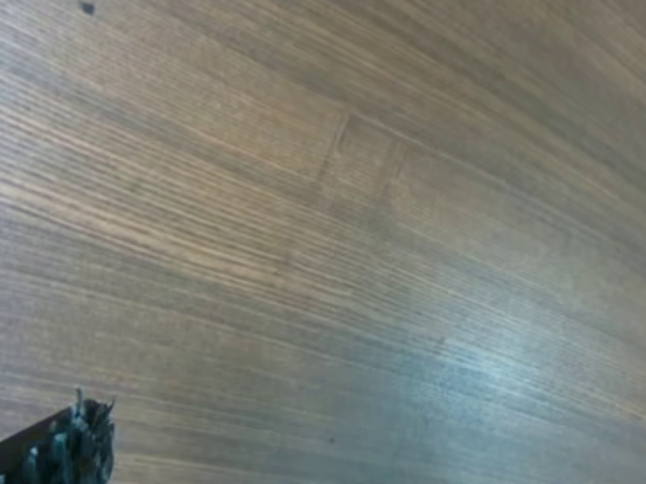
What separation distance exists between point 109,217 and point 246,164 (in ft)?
0.21

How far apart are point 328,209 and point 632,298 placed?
0.24m

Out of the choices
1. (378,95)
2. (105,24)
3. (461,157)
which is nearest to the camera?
(105,24)

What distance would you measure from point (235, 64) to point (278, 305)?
0.376 ft

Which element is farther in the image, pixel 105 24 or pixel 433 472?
pixel 433 472

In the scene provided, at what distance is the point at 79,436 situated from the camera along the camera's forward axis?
0.299ft

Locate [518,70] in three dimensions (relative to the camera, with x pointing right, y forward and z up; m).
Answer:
(0.115, 0.326, 0.101)

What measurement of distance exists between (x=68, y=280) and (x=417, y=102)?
0.19 metres

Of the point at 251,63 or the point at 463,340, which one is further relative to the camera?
the point at 463,340

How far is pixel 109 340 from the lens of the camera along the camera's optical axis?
10.31 inches

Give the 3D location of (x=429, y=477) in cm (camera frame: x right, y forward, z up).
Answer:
(6.3, 33.2, -13.7)

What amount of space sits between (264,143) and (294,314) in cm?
8.5

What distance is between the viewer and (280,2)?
0.27 metres

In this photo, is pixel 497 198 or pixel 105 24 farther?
pixel 497 198

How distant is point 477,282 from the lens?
33.0 centimetres

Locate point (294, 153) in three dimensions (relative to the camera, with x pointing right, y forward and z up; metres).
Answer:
(-0.013, 0.283, 0.043)

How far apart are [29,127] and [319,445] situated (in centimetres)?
20.0

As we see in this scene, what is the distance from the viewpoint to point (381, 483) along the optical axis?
1.050 ft

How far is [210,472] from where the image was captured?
11.18 inches

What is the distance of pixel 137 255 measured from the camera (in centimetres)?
26.2

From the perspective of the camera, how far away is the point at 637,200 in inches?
14.66

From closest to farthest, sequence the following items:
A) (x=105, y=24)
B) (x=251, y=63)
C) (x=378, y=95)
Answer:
1. (x=105, y=24)
2. (x=251, y=63)
3. (x=378, y=95)

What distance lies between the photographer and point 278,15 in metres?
0.27
